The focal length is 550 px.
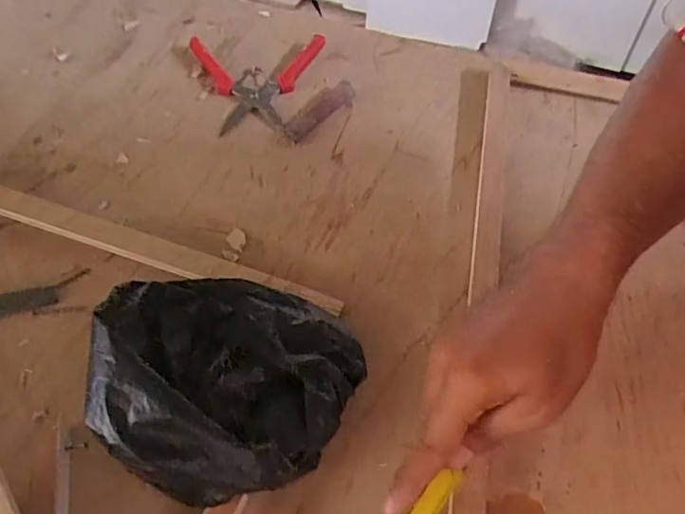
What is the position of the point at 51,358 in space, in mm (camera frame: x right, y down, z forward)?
(-223, 78, 421)

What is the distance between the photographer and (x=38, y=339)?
1.401ft

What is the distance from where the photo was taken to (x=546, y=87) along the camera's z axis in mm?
623

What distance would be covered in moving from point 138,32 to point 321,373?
485 millimetres

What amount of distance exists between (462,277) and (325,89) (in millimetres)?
265

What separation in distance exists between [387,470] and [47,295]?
0.987ft

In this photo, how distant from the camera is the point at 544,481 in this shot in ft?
1.250

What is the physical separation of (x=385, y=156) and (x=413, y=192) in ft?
0.177

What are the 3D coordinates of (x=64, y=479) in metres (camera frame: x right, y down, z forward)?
(-0.185, 0.148, 0.366)

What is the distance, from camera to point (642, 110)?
34.9 centimetres

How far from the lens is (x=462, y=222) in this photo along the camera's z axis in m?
0.510

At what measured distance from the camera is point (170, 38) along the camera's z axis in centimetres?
64.0

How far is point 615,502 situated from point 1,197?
533mm

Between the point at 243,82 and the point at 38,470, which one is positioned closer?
the point at 38,470

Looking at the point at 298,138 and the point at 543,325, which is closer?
the point at 543,325

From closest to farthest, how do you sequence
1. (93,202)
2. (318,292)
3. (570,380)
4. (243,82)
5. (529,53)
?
(570,380) → (318,292) → (93,202) → (243,82) → (529,53)

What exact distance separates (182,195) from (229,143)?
76 millimetres

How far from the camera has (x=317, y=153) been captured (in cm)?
55.0

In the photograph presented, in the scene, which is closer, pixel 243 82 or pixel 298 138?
pixel 298 138

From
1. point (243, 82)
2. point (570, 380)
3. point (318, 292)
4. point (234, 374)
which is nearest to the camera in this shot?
point (570, 380)

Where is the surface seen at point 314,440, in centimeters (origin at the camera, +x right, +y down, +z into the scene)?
(-1.8, 11.6, 34.7)

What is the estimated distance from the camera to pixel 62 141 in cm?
54.9

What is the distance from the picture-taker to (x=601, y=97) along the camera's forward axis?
621mm
